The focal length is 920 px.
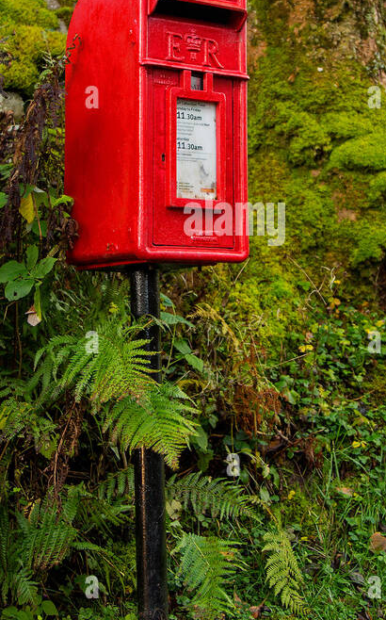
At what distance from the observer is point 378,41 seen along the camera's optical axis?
5271 mm

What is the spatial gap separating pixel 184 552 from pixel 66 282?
1029mm

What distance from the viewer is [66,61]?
3.36m

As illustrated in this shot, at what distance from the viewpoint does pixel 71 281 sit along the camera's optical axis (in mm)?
3321

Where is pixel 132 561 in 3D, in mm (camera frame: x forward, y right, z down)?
(3275, -211, 878)

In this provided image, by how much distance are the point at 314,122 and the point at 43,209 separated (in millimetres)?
2301

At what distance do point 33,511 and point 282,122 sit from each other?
280 centimetres

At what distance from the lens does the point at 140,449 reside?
9.63 feet

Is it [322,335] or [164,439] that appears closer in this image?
[164,439]

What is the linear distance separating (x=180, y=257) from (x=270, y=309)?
148 cm

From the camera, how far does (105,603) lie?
3.17 m

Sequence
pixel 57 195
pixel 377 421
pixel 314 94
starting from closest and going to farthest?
pixel 57 195, pixel 377 421, pixel 314 94

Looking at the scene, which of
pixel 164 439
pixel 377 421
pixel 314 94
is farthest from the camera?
pixel 314 94

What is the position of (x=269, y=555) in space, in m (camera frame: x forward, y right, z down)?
(3.58, 0.30, 0.94)

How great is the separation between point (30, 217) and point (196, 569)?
4.21 ft

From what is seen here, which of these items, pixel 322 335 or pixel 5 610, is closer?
pixel 5 610

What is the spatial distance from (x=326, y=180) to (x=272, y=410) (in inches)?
61.7

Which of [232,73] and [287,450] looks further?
[287,450]

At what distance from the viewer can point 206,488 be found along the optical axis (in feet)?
11.2

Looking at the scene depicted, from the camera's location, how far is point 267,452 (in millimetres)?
3793

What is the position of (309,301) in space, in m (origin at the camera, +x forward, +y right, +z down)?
(4.48, 0.57, -0.04)

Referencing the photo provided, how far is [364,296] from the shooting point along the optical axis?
4608mm

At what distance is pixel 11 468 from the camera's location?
315 centimetres
